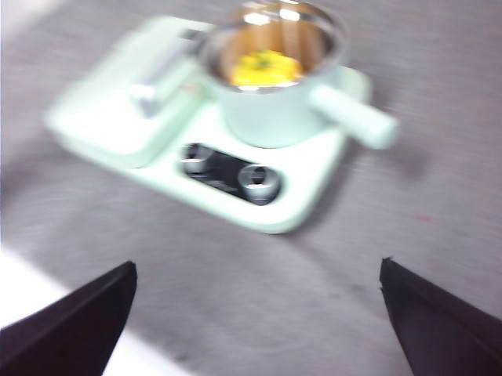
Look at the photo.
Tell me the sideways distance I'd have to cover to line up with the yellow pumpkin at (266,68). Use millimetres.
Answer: 10 millimetres right
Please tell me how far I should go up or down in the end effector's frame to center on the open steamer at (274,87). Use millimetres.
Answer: 39 millimetres up
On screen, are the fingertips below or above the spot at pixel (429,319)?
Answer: above
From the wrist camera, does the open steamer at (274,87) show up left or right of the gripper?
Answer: right
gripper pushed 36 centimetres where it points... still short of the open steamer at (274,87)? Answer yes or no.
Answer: no
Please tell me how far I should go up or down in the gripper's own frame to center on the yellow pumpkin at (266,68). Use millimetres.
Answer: 52 millimetres up
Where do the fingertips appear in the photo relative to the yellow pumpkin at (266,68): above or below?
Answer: below
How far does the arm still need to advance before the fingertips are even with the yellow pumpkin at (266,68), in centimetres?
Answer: 32.7 centimetres
